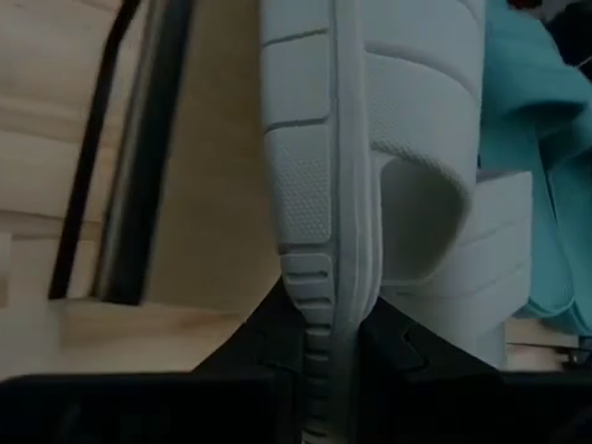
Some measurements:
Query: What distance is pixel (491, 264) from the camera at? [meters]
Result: 0.18 m
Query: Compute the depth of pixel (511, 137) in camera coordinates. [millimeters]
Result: 273 mm
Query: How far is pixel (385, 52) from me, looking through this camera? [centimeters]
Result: 8 cm
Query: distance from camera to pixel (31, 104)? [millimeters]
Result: 268 mm
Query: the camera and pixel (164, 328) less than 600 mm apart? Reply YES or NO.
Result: YES
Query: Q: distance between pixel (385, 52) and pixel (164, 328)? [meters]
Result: 0.27 m
